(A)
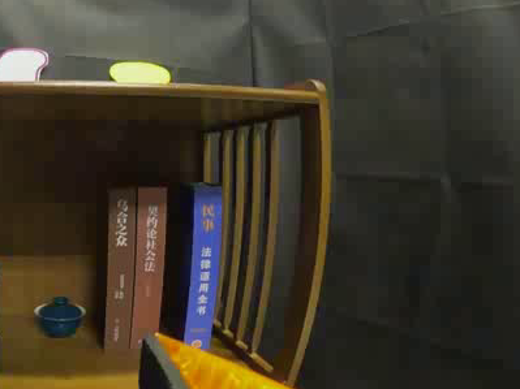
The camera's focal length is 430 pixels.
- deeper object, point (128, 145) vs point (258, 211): point (128, 145)
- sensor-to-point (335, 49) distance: 113.8 cm
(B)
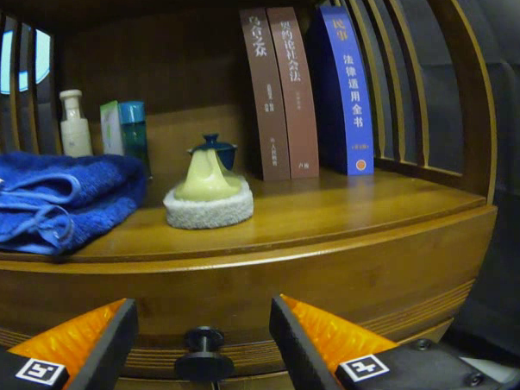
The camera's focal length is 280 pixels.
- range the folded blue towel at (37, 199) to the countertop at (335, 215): 22.4 cm
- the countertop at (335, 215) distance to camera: 21.2 cm
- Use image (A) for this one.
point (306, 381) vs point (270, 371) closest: point (270, 371)
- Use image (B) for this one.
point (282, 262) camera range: 15.8 cm
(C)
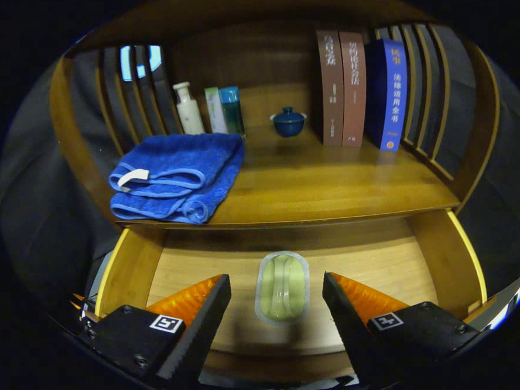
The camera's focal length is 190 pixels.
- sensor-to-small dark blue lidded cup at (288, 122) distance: 33.3 cm
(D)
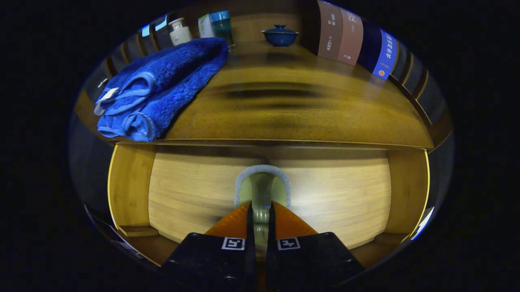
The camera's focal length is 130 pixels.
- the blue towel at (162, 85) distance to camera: 7.2 cm
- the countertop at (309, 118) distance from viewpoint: 9.1 cm
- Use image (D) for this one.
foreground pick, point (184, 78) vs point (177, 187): point (184, 78)
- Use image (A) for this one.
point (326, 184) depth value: 45.2 cm
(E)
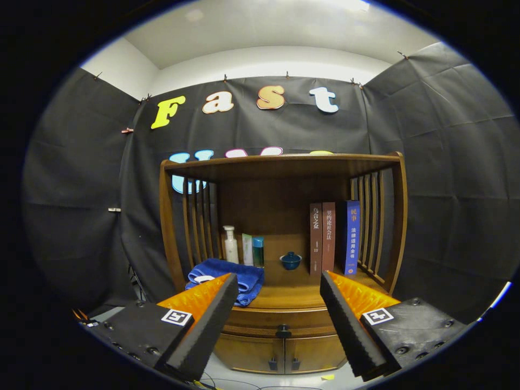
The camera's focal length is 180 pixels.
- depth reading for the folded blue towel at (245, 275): 41.7 cm
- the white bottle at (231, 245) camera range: 57.2 cm
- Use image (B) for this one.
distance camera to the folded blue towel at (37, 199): 15.8 cm
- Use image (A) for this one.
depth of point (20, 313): 60.3 cm
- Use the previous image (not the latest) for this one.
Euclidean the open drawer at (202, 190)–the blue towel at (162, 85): 17.9 cm
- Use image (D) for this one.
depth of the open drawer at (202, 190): 18.9 cm
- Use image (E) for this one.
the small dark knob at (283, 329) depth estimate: 28.7 cm
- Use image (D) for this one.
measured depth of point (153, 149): 21.0 cm
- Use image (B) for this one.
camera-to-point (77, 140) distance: 33.6 cm
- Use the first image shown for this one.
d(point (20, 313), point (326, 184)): 53.6 cm
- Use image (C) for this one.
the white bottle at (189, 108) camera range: 33.6 cm
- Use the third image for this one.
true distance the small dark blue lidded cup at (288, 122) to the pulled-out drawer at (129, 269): 40.2 cm
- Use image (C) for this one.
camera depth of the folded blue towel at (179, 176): 21.8 cm
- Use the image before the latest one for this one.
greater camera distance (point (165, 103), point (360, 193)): point (360, 193)
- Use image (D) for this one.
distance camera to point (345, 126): 8.6 cm
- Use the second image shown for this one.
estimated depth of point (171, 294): 15.1 cm
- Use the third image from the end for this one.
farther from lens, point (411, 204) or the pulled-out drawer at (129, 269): the pulled-out drawer at (129, 269)
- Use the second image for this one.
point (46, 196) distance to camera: 16.4 cm
